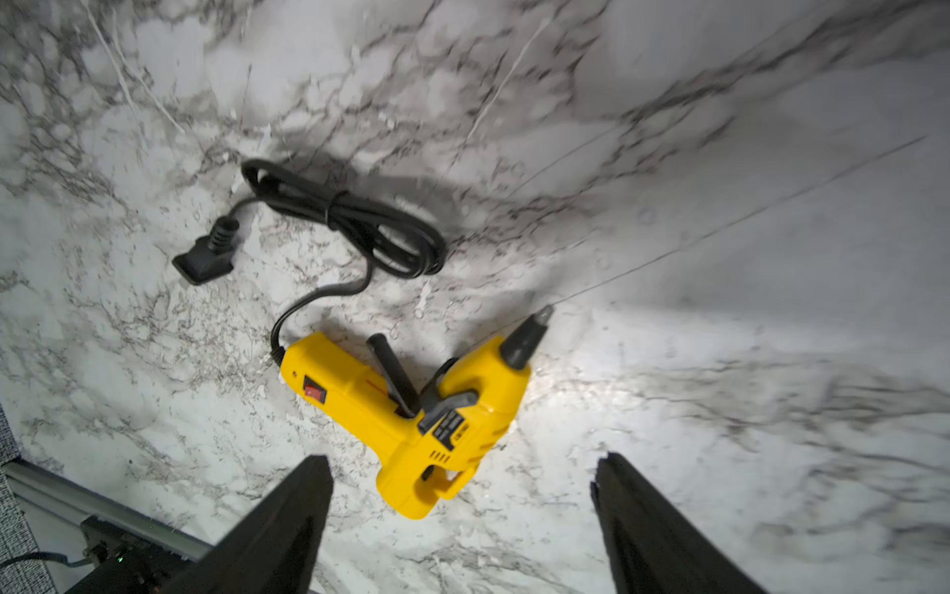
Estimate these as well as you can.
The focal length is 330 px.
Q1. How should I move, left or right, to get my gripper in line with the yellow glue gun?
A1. Left.

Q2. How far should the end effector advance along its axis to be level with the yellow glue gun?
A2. 4.5 centimetres.

